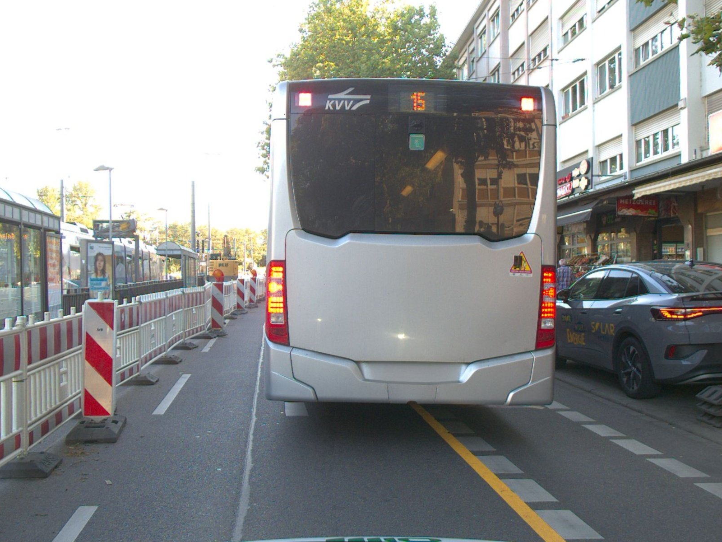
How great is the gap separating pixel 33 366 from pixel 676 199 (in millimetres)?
19082

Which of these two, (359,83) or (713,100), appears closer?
(359,83)

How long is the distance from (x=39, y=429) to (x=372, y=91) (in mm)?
3731

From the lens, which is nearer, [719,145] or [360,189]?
[360,189]

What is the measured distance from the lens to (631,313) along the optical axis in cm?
902

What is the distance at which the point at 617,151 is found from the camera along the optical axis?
25.0 metres

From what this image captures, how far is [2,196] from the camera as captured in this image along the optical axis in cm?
1296

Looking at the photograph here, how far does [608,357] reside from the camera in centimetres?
971

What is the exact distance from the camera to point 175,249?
1792 inches

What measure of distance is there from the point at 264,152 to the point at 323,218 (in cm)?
3931

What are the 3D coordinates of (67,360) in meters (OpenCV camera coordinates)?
(-2.64, 0.77, 6.50)

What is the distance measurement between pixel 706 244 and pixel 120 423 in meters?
17.2

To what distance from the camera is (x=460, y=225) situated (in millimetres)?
6086

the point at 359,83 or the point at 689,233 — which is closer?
the point at 359,83

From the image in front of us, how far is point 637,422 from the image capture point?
7.75 meters

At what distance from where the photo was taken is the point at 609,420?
7763 millimetres

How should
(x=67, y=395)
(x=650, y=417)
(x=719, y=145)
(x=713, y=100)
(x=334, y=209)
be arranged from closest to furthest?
(x=334, y=209) < (x=67, y=395) < (x=650, y=417) < (x=719, y=145) < (x=713, y=100)

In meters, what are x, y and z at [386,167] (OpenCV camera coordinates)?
(0.21, -0.82, 6.08)

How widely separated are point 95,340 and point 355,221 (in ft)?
8.70

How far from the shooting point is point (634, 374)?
9071mm

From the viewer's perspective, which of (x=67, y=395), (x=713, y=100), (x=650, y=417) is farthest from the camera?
(x=713, y=100)

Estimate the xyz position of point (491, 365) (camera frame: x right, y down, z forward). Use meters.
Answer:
(1.09, 0.75, 6.13)

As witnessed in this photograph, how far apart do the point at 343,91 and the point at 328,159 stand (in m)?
0.58
